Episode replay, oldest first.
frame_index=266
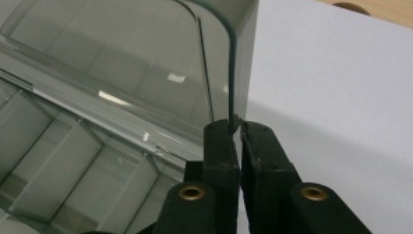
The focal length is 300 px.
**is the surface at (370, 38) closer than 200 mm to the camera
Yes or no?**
No

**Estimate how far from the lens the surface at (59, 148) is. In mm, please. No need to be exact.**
178 mm

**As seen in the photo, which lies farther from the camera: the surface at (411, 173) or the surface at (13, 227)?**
The surface at (411, 173)

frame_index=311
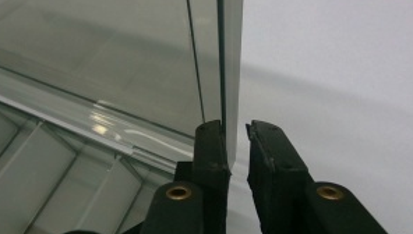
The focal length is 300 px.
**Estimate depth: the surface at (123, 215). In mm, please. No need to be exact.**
164 mm

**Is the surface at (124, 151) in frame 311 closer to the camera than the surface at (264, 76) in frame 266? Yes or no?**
Yes

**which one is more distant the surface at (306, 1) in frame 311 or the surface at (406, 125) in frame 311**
The surface at (306, 1) in frame 311

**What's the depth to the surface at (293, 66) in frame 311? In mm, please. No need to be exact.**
211 mm

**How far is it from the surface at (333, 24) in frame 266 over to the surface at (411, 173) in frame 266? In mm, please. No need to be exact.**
140 mm

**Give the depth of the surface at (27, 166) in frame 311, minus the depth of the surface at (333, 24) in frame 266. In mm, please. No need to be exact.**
-114 mm

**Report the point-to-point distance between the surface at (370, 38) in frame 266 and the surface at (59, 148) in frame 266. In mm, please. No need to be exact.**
256 mm

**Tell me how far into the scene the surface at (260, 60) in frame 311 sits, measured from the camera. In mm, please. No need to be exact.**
216 mm

